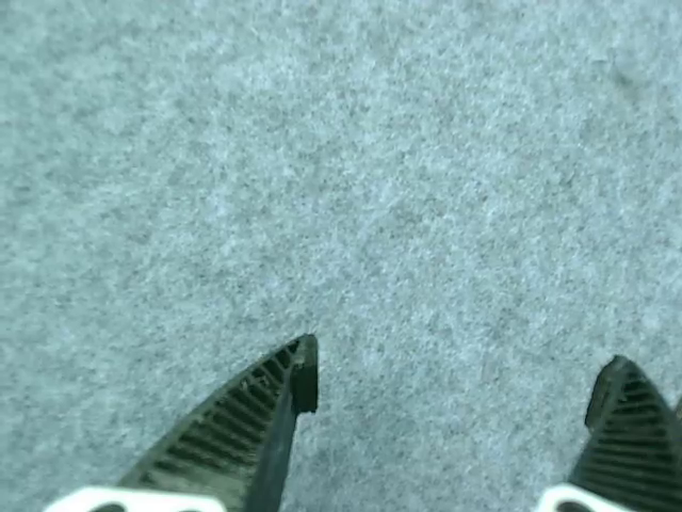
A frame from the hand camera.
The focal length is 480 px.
Say the depth of the surface at x=9, y=117. Use inches. Use a full sentence.
The surface at x=9, y=117 lies at roughly 5.9 inches from the camera.
Work out how far the surface at x=10, y=110 is from the camera's viewpoint. Use inches. Use a full sentence.
In this image, the depth of the surface at x=10, y=110 is roughly 5.9 inches.
What depth would a depth sensor at the camera report for the surface at x=37, y=46 (inches)? Use a full sentence.
In this image, the depth of the surface at x=37, y=46 is roughly 6.0 inches.
Could you estimate how far the surface at x=35, y=17 is from the camera (inches)? Use a full sentence.
From the lens, the surface at x=35, y=17 is about 6.0 inches away.
